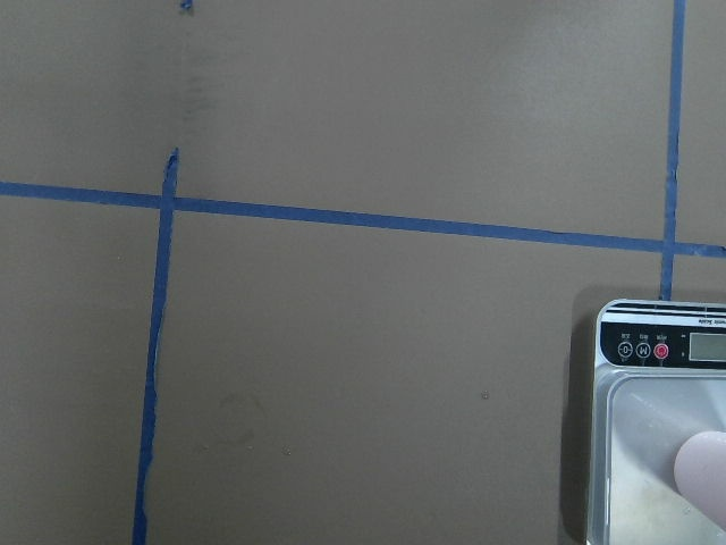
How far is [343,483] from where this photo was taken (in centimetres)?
40.9

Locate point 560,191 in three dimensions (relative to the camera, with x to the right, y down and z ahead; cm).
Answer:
(15.9, -6.8, 42.6)

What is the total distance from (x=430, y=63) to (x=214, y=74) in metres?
0.168

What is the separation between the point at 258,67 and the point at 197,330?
207 mm

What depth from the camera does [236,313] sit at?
15.89 inches

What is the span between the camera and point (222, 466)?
1.318 ft

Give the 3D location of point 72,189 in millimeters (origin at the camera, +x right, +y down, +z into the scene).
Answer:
(-218, -65, 395)

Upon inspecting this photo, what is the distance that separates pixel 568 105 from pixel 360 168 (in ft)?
0.584

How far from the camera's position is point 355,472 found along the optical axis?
0.410m

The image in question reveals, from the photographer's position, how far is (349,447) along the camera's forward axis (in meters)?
0.410

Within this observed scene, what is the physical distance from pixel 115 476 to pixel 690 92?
0.549 meters

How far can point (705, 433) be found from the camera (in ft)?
1.285

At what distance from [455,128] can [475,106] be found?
0.082ft

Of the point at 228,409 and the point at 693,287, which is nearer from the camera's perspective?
the point at 228,409

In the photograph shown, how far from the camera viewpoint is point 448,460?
0.416 meters

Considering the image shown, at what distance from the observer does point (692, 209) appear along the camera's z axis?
1.426ft

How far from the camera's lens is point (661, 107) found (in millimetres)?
433

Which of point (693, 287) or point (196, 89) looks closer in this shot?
point (196, 89)

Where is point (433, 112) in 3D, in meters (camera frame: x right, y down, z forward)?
(0.056, -0.129, 0.418)
